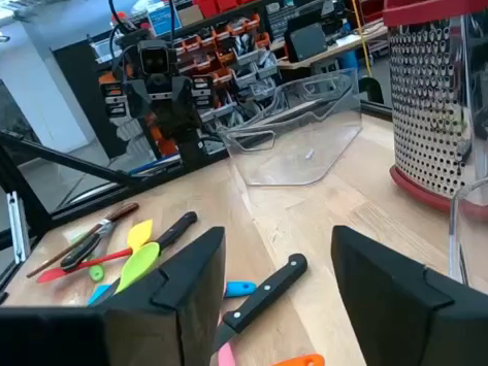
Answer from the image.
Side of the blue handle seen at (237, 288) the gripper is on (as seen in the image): right
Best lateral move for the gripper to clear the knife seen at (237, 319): right.
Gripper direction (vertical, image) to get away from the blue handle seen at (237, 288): up.
